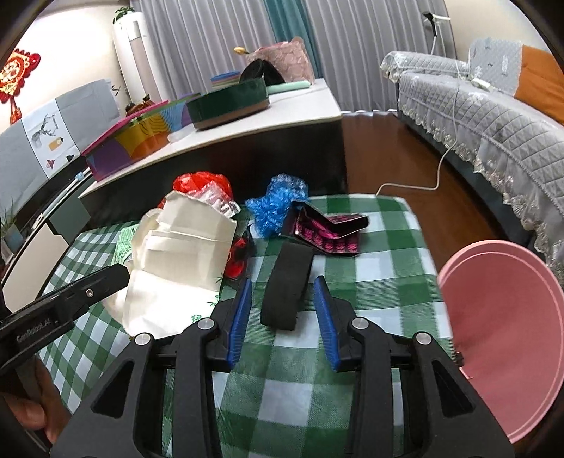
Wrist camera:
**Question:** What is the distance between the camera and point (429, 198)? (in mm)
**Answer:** In this image, the depth of point (429, 198) is roughly 657mm.

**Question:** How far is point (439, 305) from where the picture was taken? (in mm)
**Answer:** Looking through the camera, point (439, 305) is about 125mm away.

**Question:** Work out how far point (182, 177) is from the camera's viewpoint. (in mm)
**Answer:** From where the picture was taken, point (182, 177) is about 201mm away.

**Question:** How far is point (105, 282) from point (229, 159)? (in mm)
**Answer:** The actual distance between point (105, 282) and point (229, 159) is close to 193mm.

